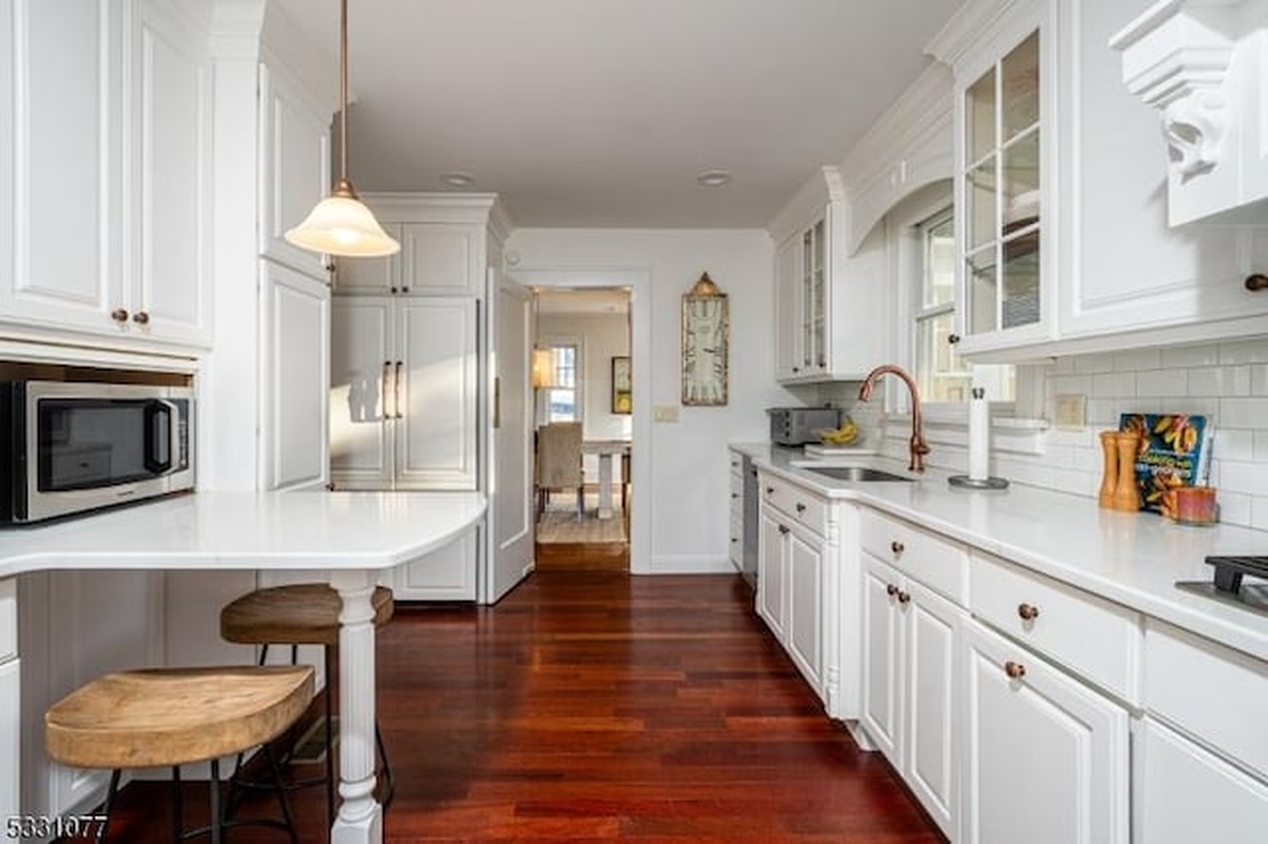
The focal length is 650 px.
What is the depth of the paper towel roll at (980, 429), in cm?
218.0
